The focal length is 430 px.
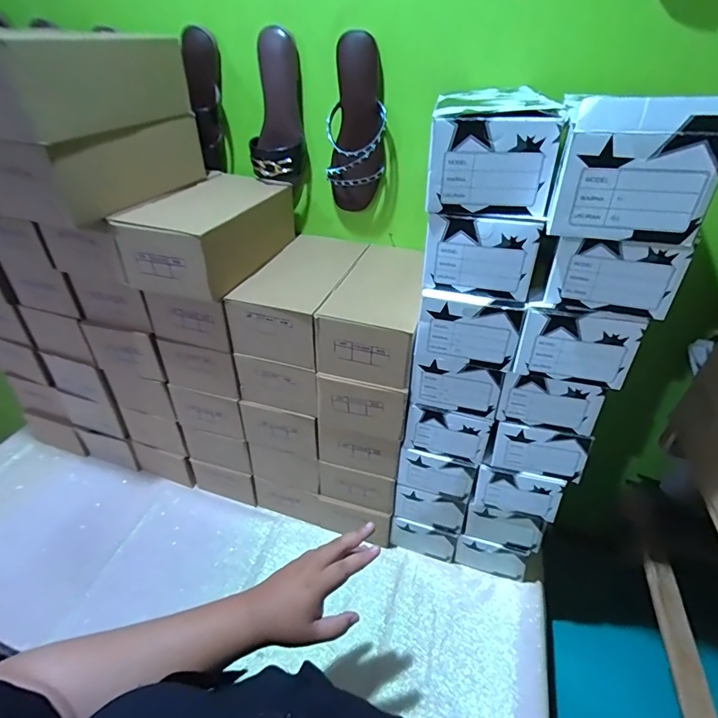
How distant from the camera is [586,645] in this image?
31.21 inches

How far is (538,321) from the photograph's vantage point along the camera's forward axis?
49.0cm

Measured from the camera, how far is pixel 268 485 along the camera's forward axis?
861 mm

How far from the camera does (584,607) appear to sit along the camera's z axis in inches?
36.79

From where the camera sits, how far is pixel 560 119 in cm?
39.9

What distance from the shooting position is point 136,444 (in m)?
0.942

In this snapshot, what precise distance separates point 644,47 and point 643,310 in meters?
0.363

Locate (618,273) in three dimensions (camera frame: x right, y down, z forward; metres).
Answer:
(0.269, -0.088, 0.447)

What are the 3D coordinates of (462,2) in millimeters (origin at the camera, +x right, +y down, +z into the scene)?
(138, -476, 575)

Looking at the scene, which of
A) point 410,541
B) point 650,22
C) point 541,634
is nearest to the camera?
point 650,22

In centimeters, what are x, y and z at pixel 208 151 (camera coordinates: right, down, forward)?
(-26.4, -36.6, 76.0)

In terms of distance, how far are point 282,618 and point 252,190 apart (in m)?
0.615

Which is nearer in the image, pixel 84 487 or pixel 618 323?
pixel 618 323

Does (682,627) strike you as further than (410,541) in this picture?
No

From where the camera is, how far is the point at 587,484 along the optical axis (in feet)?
3.139

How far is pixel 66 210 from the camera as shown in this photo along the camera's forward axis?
594mm

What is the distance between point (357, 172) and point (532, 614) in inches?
31.26

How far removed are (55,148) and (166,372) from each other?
1.217ft

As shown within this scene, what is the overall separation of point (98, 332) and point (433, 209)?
0.614 m

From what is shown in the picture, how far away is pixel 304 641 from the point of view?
469 millimetres

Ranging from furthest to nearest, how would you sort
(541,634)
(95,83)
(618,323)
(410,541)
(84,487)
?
(84,487) > (410,541) > (541,634) > (95,83) > (618,323)

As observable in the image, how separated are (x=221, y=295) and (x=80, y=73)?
1.085ft

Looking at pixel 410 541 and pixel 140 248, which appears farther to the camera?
pixel 410 541
